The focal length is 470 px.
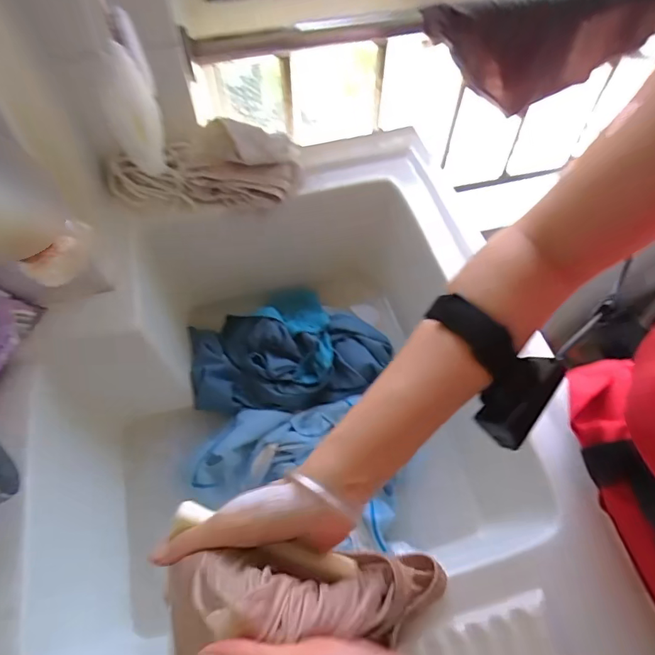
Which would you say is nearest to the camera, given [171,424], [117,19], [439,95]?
[117,19]

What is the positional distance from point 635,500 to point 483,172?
2.277 feet

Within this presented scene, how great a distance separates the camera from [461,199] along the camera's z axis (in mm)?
907

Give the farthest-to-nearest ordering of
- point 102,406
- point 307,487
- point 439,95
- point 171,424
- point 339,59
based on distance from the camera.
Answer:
1. point 439,95
2. point 339,59
3. point 171,424
4. point 102,406
5. point 307,487

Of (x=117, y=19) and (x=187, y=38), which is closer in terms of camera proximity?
(x=117, y=19)

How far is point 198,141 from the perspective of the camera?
22.08 inches

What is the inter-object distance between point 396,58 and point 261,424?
1.708 feet

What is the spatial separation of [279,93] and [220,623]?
627 millimetres

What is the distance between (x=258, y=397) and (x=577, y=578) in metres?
0.372

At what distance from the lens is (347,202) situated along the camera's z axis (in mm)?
638

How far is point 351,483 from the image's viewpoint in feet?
0.959

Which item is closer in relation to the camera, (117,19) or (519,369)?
(519,369)

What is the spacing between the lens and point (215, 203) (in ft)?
1.905

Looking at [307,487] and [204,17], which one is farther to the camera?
[204,17]

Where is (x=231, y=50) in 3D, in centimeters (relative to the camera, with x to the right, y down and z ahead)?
(-11.5, -33.2, 56.9)

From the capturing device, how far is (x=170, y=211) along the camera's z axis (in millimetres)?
576

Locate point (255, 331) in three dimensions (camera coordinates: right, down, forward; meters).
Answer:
(-0.090, 0.005, 0.597)

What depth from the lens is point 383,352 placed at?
0.601 m

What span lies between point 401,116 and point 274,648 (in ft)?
2.364

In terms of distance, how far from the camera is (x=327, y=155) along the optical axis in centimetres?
61.6

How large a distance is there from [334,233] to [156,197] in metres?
0.239

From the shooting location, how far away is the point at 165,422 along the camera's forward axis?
0.558 m

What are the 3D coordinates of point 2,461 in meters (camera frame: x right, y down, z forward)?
(-0.244, 0.101, 0.357)
